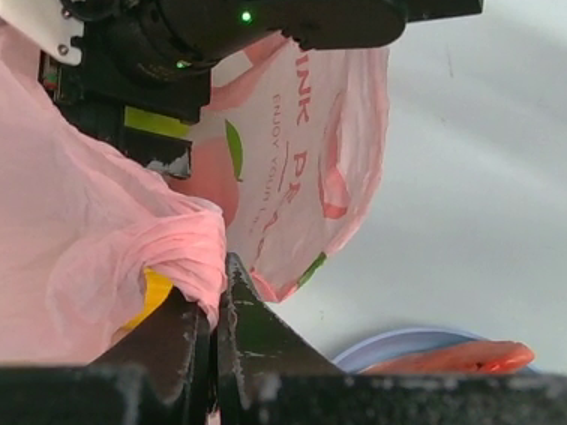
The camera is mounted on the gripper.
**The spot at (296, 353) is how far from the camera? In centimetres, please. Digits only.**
8.7

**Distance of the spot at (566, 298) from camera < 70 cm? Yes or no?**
Yes.

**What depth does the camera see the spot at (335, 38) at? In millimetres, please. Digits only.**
202

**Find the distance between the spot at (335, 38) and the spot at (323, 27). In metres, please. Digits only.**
0.007

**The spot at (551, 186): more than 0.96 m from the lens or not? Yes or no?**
No.

